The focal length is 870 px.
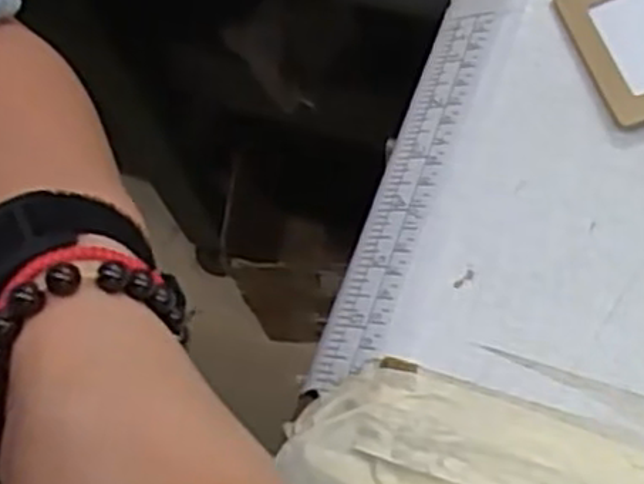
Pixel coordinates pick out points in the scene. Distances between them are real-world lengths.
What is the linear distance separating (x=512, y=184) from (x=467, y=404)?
89 millimetres

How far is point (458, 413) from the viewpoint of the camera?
31.3cm

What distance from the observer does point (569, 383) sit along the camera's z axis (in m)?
0.312

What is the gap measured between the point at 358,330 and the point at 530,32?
149 millimetres

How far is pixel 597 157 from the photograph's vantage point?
34.3 cm

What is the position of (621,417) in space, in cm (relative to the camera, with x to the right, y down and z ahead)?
(10.7, 6.3, 30.5)

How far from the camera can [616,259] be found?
1.072ft

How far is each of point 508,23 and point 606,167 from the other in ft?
0.268

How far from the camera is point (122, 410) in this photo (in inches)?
7.82

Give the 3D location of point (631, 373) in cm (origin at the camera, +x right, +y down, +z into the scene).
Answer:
(11.2, 4.8, 31.0)

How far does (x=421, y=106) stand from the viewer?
0.381 m

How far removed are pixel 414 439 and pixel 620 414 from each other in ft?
0.240

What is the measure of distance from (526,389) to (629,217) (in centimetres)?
8.0

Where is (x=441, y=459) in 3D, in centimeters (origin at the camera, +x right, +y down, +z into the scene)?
(4.2, 7.4, 30.9)

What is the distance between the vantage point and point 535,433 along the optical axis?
0.307 m

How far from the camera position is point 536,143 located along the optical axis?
34.9cm

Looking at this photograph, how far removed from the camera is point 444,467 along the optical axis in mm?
308
